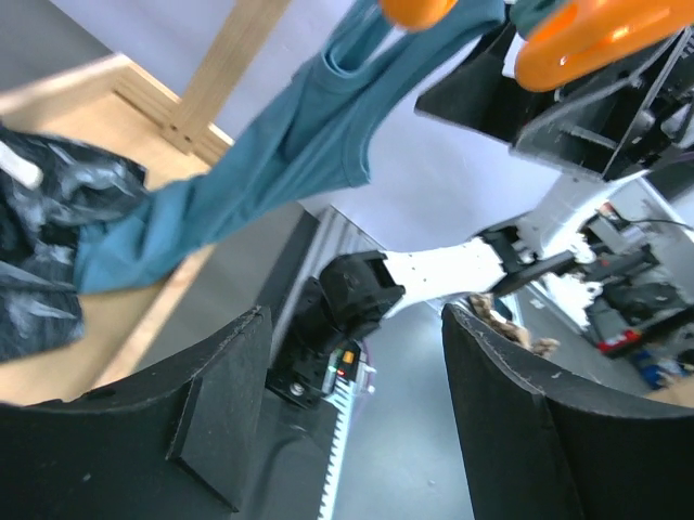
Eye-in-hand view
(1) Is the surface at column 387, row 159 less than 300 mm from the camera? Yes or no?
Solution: No
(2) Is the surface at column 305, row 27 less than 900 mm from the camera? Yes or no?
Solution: Yes
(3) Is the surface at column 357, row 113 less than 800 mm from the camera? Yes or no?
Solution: Yes
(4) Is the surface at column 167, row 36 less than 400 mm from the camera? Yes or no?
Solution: No
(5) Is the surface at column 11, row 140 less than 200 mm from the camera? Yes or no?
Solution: No
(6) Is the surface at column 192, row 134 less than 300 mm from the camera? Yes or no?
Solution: No
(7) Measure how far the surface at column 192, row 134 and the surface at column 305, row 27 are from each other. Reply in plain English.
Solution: In the real scene, the surface at column 192, row 134 and the surface at column 305, row 27 are separated by 225 mm, point to point.
